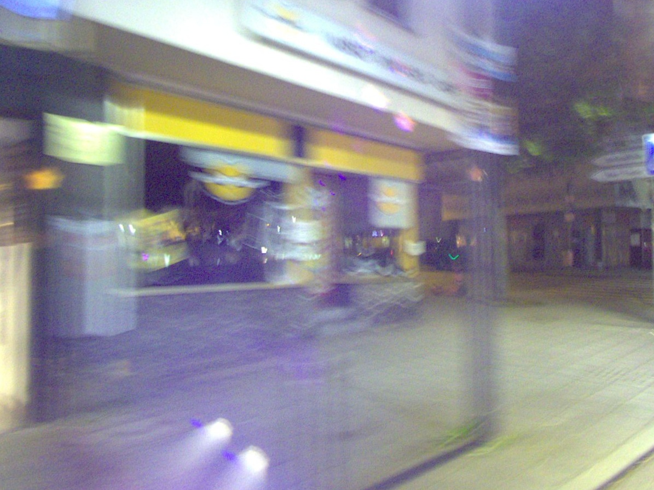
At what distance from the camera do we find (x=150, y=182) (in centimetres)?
1600

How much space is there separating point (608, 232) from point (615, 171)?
1970 cm

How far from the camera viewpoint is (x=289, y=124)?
7991 mm

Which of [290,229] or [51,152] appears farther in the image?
[290,229]

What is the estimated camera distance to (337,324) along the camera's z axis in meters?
8.40

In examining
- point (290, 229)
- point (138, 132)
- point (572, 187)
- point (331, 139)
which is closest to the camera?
point (138, 132)

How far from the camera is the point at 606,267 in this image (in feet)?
91.5

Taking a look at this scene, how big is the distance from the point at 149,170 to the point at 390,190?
7.03 meters

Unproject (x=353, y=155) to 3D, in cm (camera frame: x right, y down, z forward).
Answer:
(43, -144, 900)

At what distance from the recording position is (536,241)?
3325 centimetres

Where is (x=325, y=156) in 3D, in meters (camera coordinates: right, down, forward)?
(-0.03, -1.33, 8.53)

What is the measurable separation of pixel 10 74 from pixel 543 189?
2953 cm

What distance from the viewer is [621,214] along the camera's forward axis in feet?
99.1

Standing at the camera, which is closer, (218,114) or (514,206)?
(218,114)

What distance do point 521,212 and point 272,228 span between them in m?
28.0

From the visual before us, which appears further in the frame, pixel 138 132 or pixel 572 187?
pixel 572 187

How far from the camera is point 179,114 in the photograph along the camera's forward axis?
6622mm

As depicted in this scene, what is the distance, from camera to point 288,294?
7885mm

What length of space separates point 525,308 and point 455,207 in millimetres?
24206

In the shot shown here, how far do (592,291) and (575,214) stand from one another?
9.81 meters

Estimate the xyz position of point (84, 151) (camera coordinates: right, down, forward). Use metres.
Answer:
(-2.63, -0.97, 5.75)

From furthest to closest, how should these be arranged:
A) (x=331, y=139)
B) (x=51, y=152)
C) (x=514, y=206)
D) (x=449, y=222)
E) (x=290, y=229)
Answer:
(x=449, y=222) > (x=514, y=206) > (x=331, y=139) > (x=290, y=229) > (x=51, y=152)

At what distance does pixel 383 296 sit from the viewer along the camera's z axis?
955 cm
